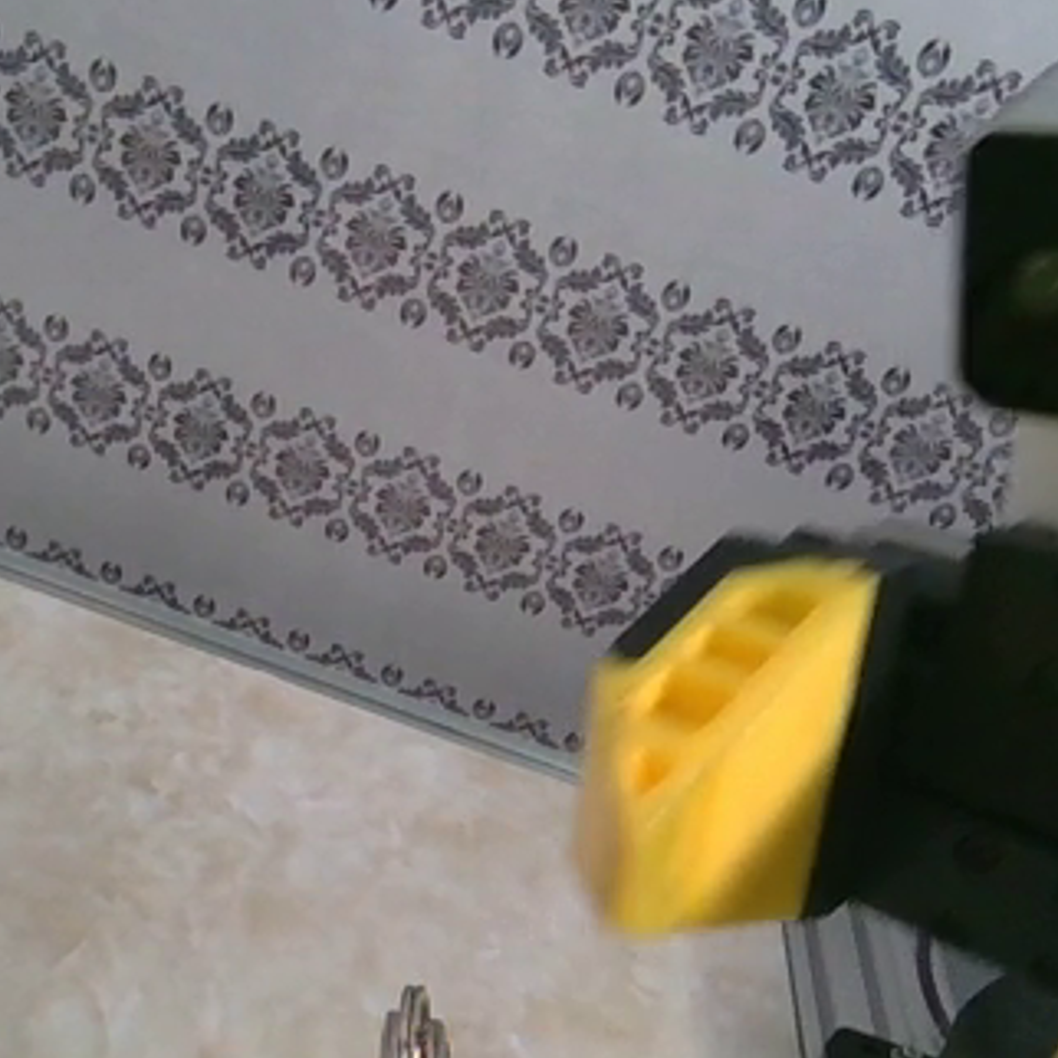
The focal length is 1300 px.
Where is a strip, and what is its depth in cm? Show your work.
Pixel: (41, 110)
Edge pixels: (291, 278), (340, 149)
Size in the image = √((340 - 291)² + (278 - 149)²) = 138 px
Physical size ≈ 6.6 cm
Depth = focal length · physical size / size in the image = 1300 · 6.6 / 138 = 62.2 cm
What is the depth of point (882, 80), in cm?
57.0
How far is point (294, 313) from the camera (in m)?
0.671
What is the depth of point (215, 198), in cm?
64.4
